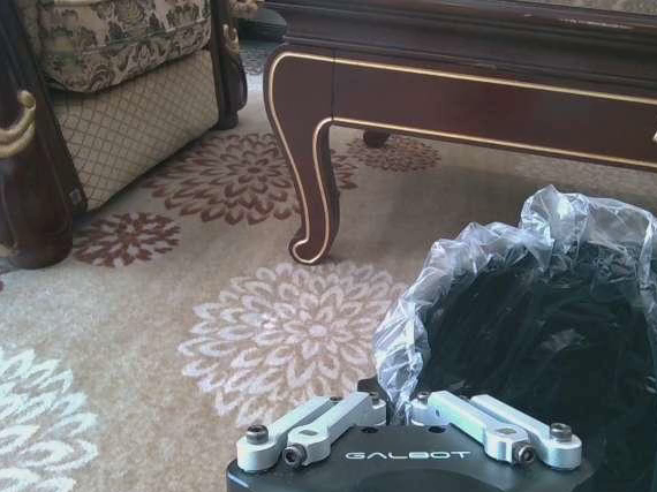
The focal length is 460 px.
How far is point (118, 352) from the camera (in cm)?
74.2
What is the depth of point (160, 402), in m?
0.67
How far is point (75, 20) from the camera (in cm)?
80.6
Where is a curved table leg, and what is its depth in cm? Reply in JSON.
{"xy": [300, 74], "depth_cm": 73.6}
